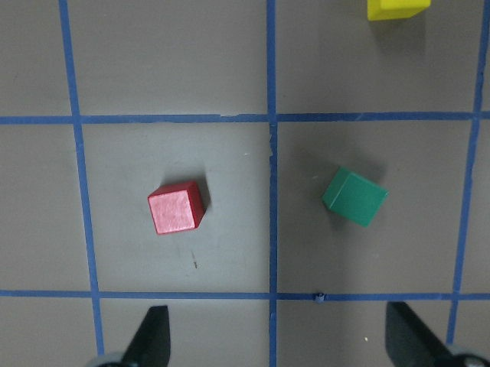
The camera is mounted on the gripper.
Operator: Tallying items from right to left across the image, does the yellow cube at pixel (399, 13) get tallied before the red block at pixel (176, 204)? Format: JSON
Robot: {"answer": "yes"}
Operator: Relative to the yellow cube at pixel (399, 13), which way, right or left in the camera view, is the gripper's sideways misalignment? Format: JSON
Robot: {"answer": "left"}
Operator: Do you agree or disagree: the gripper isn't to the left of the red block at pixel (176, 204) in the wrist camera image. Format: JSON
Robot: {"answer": "agree"}
